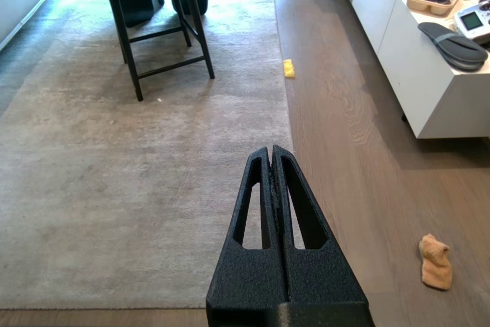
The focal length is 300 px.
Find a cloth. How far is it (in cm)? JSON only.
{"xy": [435, 262], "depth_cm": 94.4}
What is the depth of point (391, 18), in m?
1.365
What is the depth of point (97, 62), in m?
1.744
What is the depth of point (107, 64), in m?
1.736
